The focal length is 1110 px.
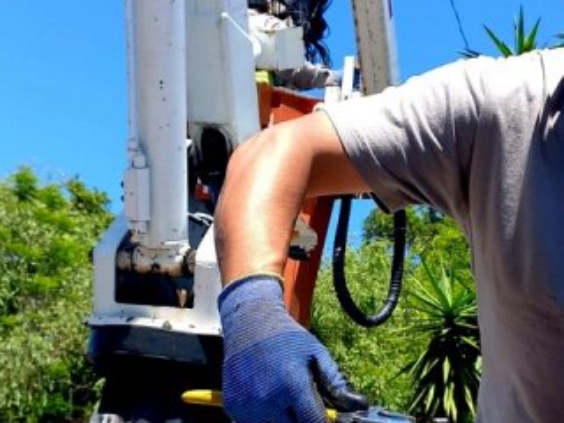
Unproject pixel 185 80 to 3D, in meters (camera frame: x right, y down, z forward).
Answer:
(-0.39, -0.52, 4.52)

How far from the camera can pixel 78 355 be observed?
15971 millimetres

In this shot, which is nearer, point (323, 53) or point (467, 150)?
point (467, 150)

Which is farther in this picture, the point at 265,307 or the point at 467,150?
the point at 467,150

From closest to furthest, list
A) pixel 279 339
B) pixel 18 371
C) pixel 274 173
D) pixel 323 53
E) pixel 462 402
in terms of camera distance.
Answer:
pixel 279 339, pixel 274 173, pixel 462 402, pixel 323 53, pixel 18 371

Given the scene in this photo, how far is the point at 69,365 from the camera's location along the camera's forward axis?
1588cm

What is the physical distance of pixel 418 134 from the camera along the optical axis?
1.85m

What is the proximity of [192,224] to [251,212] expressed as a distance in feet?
9.96

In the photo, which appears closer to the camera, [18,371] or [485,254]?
[485,254]

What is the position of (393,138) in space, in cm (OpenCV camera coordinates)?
(18, -12, 184)

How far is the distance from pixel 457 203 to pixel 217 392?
260 cm

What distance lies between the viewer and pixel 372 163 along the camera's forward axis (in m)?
1.85

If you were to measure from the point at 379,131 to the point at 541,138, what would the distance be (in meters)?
0.26

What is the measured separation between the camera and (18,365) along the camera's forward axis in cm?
1558

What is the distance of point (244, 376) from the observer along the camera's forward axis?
1.48m

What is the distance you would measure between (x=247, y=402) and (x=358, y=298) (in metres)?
11.8

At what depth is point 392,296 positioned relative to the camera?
14.2ft

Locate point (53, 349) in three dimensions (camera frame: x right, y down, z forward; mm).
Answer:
(-3251, 1973, 15759)

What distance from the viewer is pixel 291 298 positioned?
476 cm

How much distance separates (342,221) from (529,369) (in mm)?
2470

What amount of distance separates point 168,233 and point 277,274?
297 centimetres

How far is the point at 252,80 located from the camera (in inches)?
188

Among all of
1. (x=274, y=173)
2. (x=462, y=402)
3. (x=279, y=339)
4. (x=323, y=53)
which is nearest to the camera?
(x=279, y=339)
